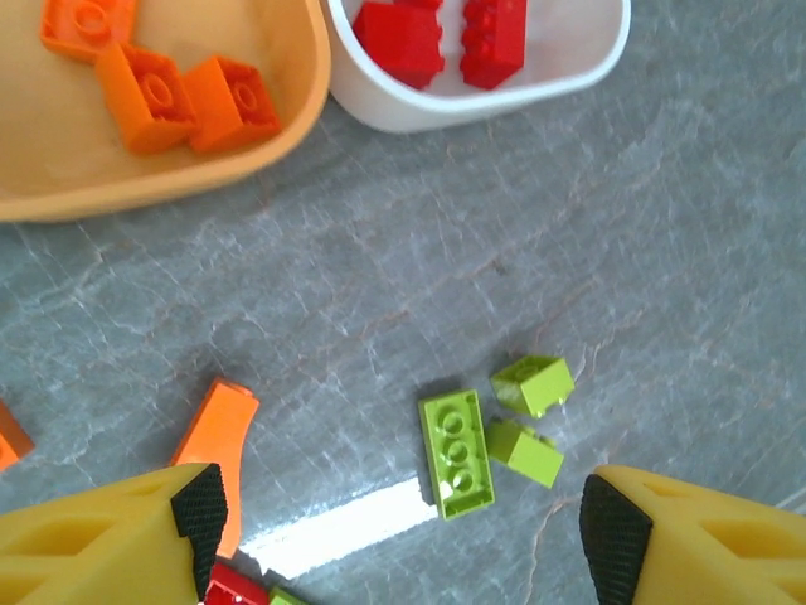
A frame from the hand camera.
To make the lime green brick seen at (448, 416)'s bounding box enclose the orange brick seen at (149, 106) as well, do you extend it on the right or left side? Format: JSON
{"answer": "left"}
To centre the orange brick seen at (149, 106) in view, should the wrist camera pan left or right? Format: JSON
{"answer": "left"}
